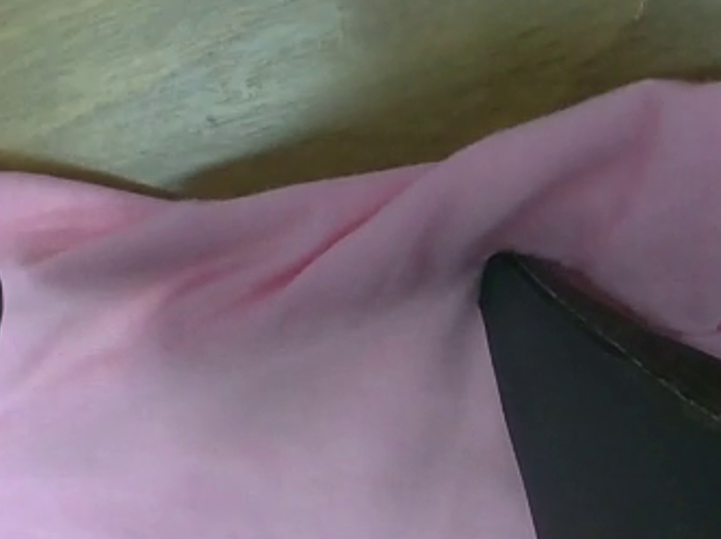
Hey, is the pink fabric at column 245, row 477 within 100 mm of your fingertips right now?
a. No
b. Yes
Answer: b.
